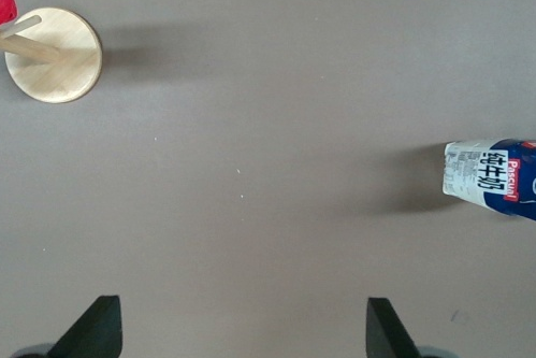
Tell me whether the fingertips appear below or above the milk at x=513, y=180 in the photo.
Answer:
below
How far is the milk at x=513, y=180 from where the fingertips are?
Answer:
40.1 cm
